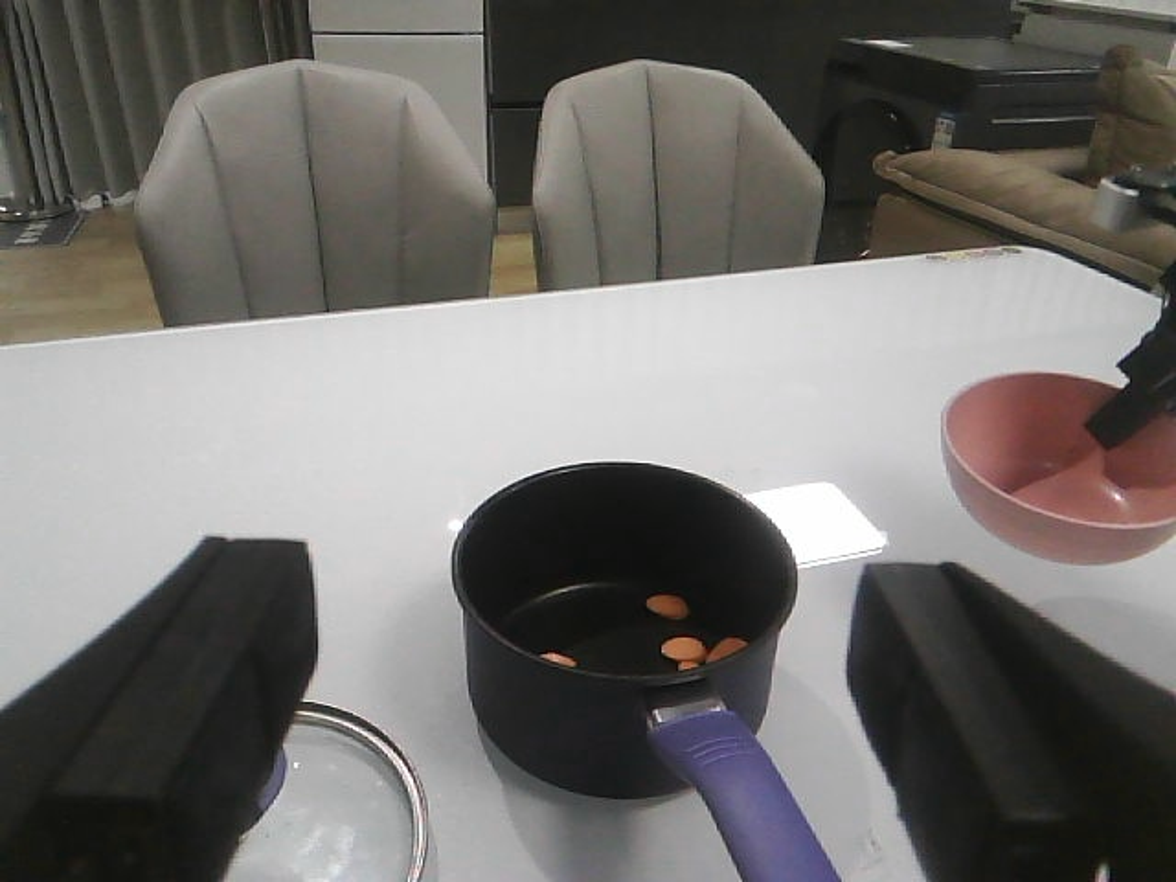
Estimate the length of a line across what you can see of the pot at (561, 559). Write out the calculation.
Actual size ≈ 14.4 cm
Edges: (472, 701), (773, 663)
Size in the image = √((773 - 472)² + (701 - 663)²) = 303 px
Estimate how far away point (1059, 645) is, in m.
0.086
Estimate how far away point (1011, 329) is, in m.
0.912
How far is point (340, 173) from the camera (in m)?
1.299
